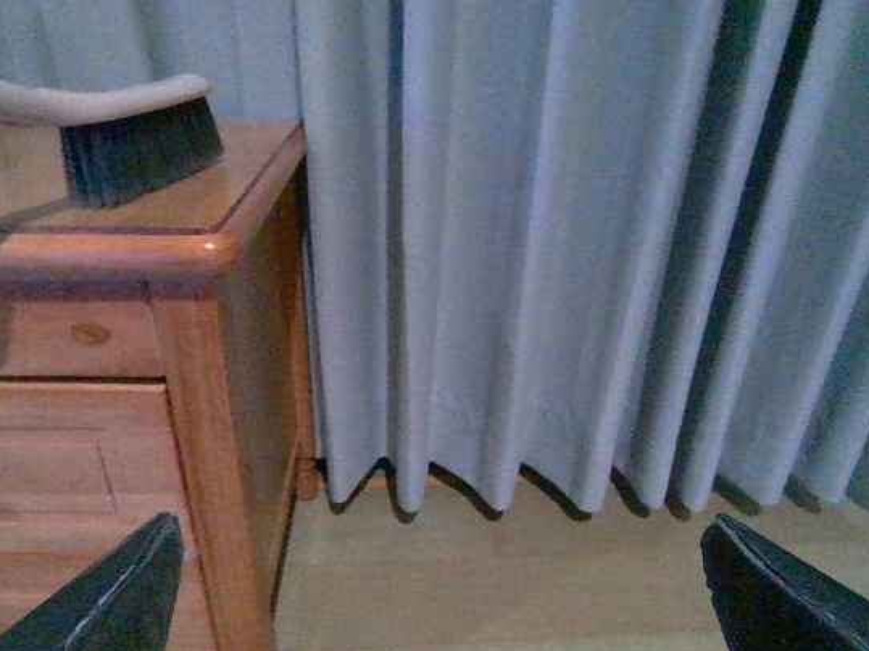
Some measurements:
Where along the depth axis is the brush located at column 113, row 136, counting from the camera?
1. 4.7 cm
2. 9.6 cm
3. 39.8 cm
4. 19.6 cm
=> 3
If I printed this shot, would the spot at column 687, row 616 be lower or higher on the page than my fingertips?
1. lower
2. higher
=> 1
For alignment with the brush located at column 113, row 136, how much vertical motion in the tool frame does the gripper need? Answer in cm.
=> Up: 1.0 cm
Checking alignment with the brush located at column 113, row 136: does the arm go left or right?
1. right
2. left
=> 2
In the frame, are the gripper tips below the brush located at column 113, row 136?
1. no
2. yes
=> 2
